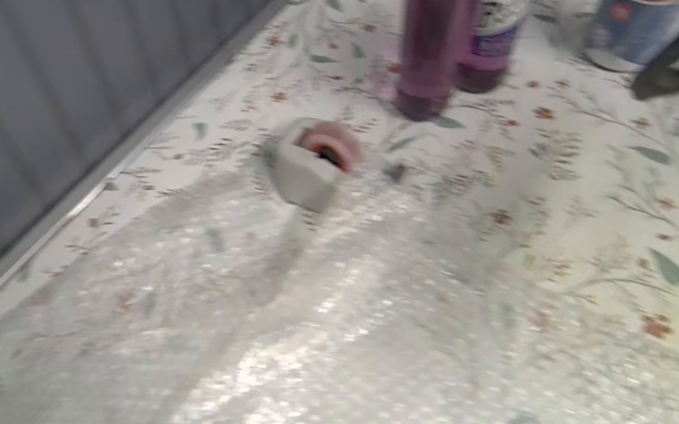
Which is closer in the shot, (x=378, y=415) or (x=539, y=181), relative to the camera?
(x=378, y=415)

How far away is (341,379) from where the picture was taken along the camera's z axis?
0.38 m

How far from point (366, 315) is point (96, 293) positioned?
0.22 meters

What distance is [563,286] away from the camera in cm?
43.0

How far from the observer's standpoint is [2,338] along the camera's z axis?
391mm

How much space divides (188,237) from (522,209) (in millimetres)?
283

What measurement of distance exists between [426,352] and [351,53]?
0.33 m

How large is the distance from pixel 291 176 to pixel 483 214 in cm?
16.3

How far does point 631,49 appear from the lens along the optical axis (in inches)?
21.68

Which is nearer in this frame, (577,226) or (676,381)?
(676,381)

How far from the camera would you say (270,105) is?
0.55 meters

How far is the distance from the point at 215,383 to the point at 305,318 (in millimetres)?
82

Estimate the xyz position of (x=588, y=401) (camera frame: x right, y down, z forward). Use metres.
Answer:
(0.159, 0.117, 0.378)

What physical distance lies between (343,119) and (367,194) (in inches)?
3.73

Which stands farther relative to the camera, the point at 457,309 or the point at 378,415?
the point at 457,309

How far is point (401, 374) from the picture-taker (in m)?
0.38

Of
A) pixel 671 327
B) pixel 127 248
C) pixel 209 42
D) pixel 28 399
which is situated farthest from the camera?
pixel 209 42

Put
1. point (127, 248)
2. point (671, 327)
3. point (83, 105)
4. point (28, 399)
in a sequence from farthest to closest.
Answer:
1. point (83, 105)
2. point (127, 248)
3. point (671, 327)
4. point (28, 399)

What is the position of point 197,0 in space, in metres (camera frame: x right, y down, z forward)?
(-0.161, -0.220, 0.575)

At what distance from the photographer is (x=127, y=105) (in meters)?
0.54

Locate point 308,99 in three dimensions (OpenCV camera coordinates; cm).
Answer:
(-3.7, -10.9, 55.6)

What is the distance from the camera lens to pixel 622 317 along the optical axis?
16.37 inches

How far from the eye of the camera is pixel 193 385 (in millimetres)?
373
